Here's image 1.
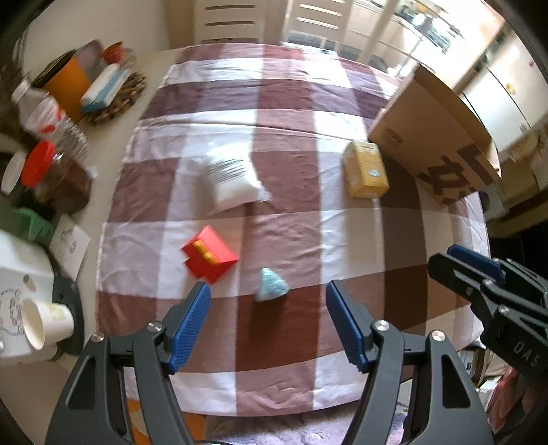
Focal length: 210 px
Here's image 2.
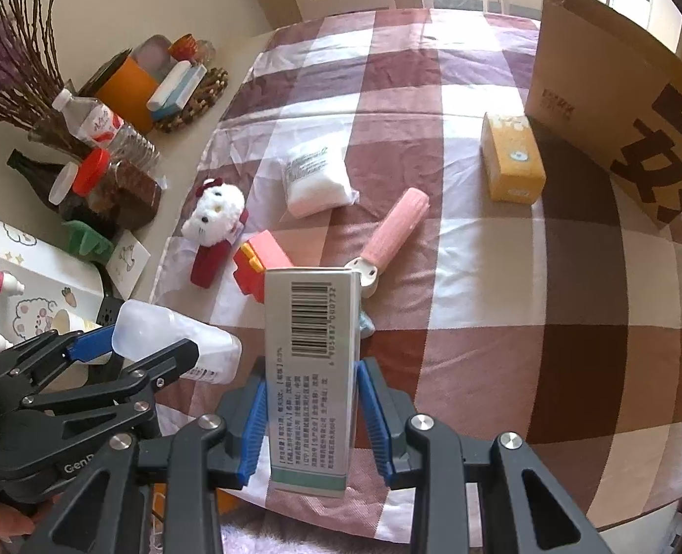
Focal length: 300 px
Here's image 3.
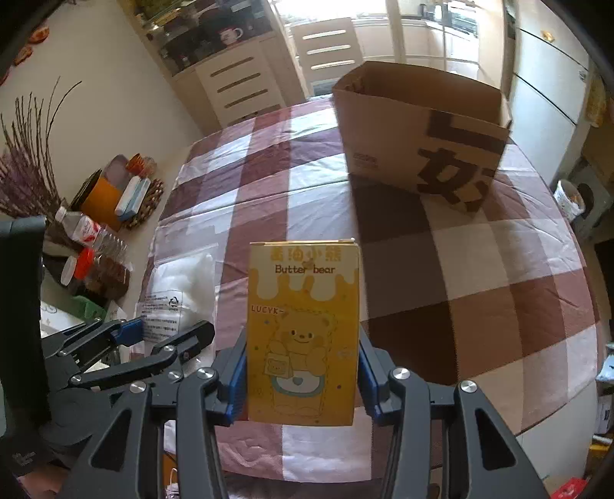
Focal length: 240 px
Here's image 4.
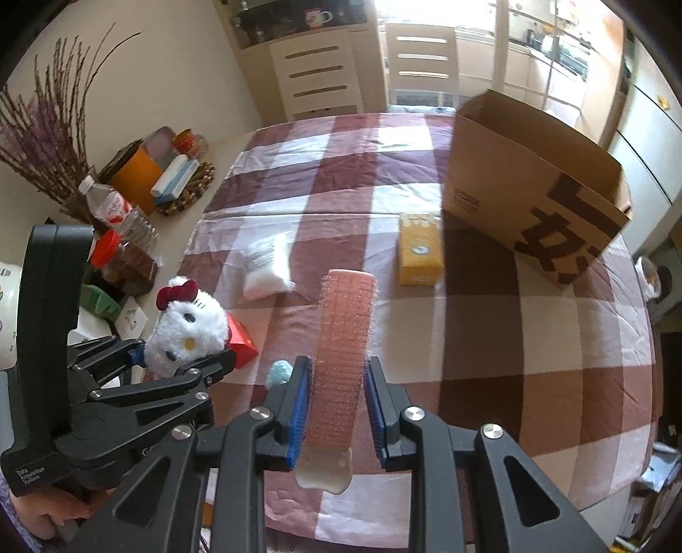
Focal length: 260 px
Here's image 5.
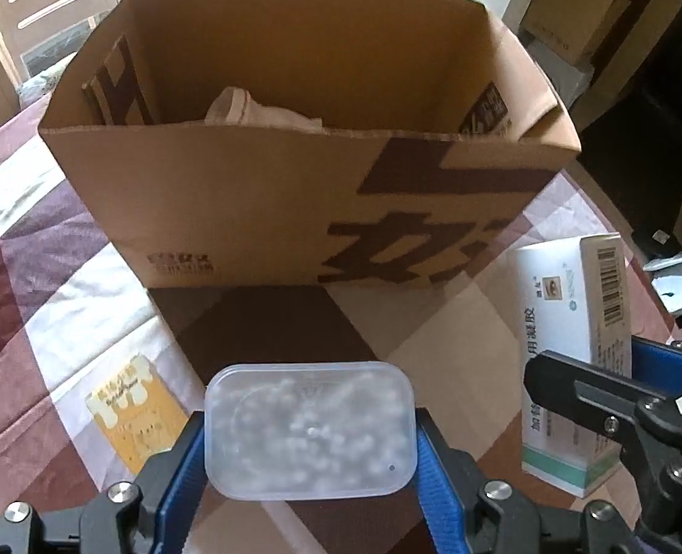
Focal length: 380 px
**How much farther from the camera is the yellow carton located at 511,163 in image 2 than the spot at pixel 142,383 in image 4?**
117 millimeters

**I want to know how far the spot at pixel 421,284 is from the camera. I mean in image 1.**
Approximately 285 millimeters

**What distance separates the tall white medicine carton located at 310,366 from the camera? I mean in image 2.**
Approximately 99 millimeters

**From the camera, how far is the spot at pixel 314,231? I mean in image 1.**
Approximately 286 millimeters

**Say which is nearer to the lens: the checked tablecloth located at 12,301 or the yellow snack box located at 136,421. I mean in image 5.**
The yellow snack box

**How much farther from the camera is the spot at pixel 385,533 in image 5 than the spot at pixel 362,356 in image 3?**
117 millimeters

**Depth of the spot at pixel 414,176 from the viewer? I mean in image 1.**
Approximately 335 millimeters

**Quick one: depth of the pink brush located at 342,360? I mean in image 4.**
Approximately 107 millimeters

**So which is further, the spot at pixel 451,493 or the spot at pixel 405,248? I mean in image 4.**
The spot at pixel 405,248

